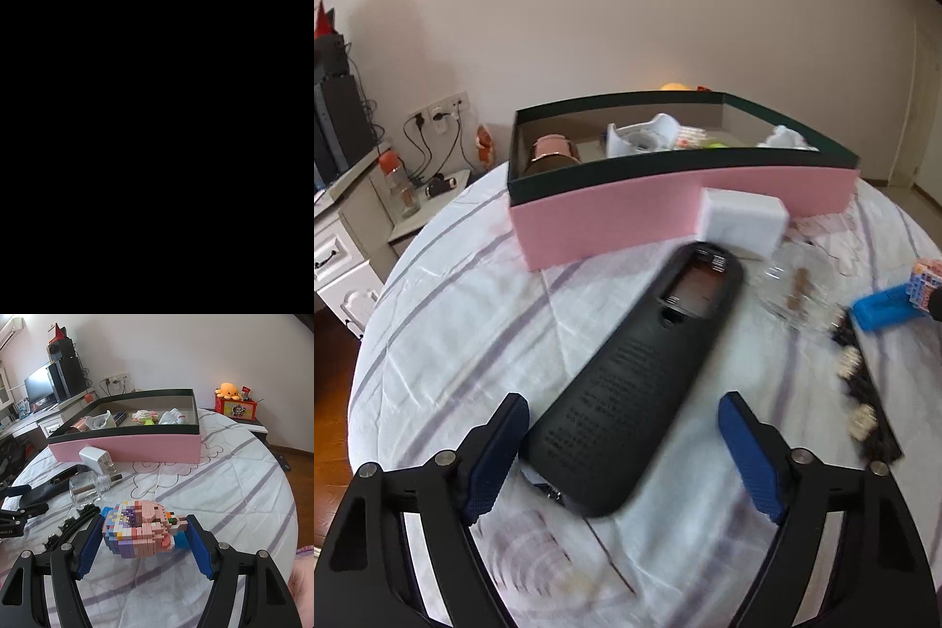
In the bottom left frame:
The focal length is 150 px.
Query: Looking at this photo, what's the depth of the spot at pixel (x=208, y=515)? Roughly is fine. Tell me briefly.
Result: Estimated at 14 centimetres.
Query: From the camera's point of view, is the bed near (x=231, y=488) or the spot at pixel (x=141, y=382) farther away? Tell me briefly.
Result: The spot at pixel (x=141, y=382), I'd say.
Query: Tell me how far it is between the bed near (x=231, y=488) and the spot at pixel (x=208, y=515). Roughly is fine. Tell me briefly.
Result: Straight line: 5 centimetres.
